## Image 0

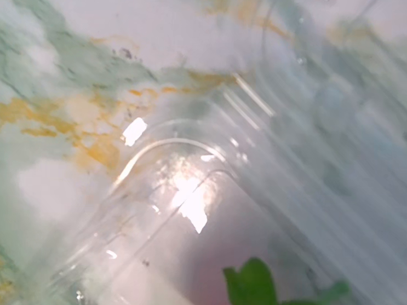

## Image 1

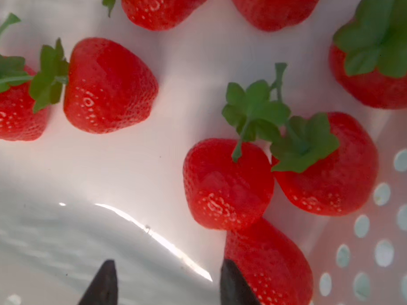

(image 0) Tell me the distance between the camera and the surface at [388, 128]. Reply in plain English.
Its depth is about 0.090 metres.

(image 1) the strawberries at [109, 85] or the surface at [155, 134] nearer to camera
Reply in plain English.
the strawberries at [109, 85]

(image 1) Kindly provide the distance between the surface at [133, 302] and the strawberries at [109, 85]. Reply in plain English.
Somewhere around 0.125 metres.

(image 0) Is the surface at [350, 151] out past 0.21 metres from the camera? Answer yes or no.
No

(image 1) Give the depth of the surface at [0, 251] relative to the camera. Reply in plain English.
Roughly 0.172 metres.

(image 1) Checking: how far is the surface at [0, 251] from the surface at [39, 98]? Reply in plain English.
I'd say 0.116 metres.

